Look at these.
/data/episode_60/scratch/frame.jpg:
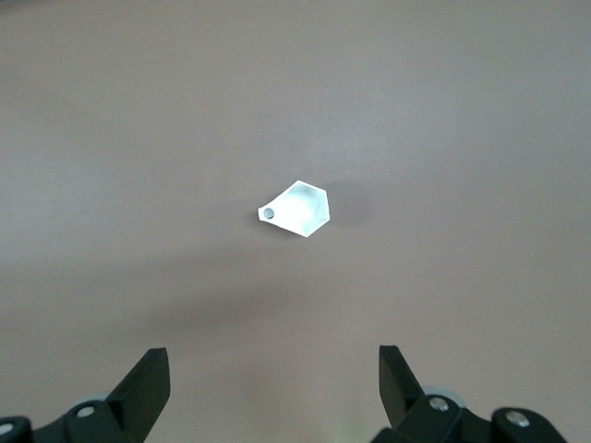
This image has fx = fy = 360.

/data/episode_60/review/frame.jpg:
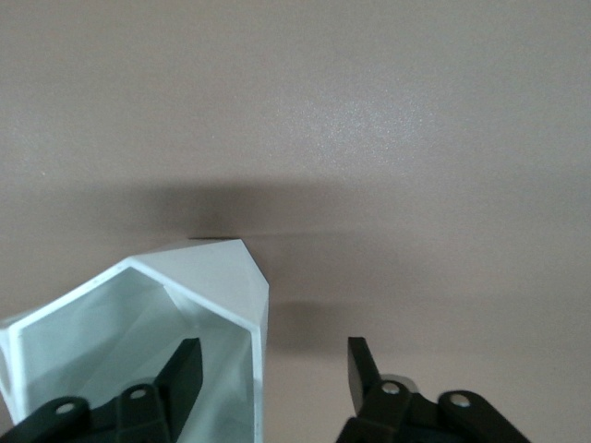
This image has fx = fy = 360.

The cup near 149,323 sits 7.3 inches from the camera.
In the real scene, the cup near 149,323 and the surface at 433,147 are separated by 7.0 inches, point to point.
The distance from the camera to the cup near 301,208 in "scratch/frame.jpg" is 24.1 inches.
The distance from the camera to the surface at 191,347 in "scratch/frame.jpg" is 26.8 inches.
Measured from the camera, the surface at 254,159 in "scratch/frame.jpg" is 25.1 inches away.
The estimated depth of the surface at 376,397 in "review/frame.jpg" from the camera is 4.3 inches.
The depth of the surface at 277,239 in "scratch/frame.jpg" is 25.8 inches.
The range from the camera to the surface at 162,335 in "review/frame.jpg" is 7.5 inches.
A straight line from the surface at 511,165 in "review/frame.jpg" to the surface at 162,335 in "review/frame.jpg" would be 8.3 inches long.
